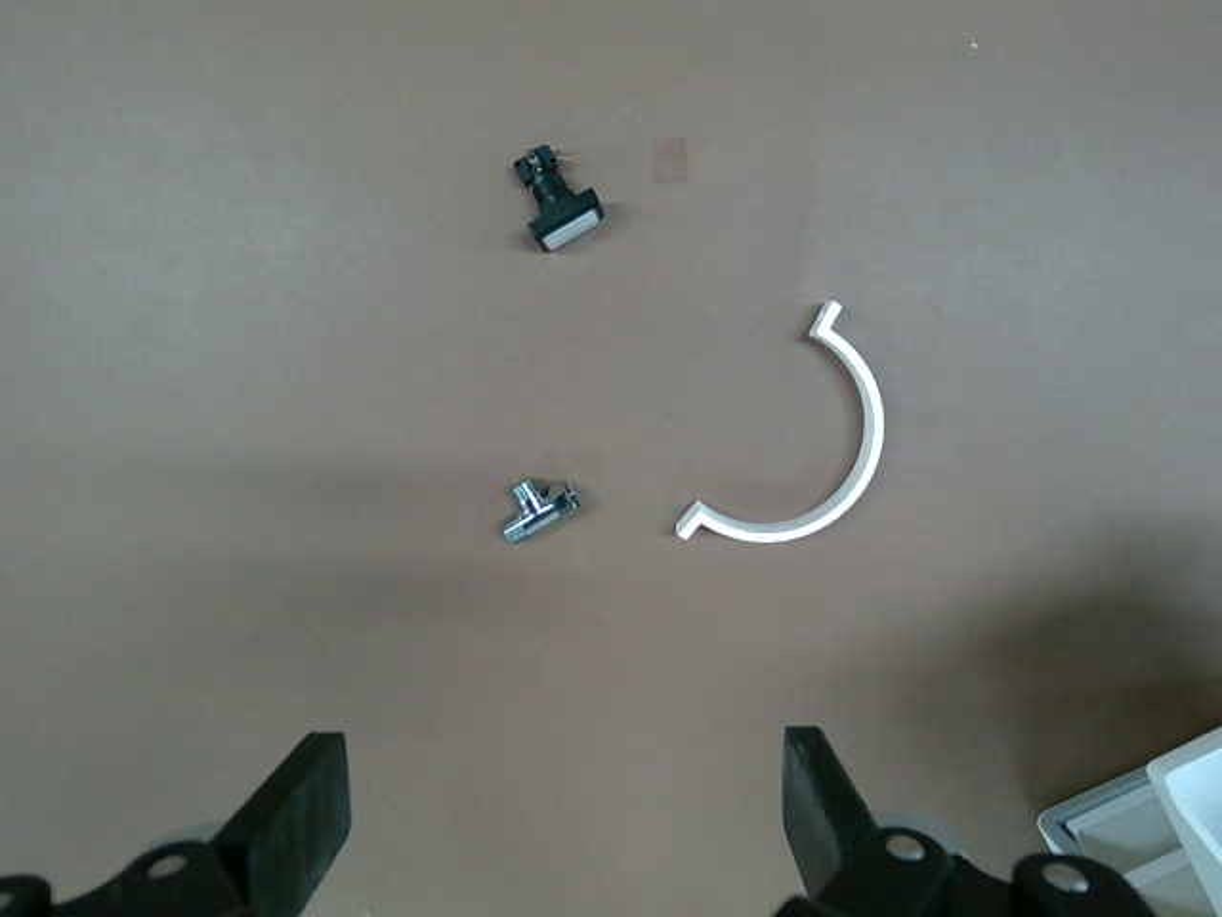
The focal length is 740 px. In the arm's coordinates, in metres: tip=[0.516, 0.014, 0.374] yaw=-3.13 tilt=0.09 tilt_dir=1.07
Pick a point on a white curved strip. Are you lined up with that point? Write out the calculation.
White curved strip: pixel (766, 533)
Going straight down, the gripper lands at: (624, 467)
Error right in the image ≈ 0.101 m
Error up in the image ≈ -0.047 m
Image right, in the arm's axes = (cos(yaw), sin(yaw)) = (cos(-3.13), sin(-3.13)) = (-1.000, -0.012)
Image up, in the arm's axes = (-sin(yaw), cos(yaw)) = (0.012, -1.000)
Move = error right × image right + error up × image up = 0.101 × (-1.000, -0.012) + (-0.047) × (0.012, -1.000) = (-0.102, 0.046) m
New position = tip + move = (0.516, 0.014) + (-0.102, 0.046) = (0.414, 0.060) m
Distance to move = √((-0.102)² + 0.046²) = 0.112 m
Lined up (within 0.02 m)? 0.112 ≥ 0.02, so no
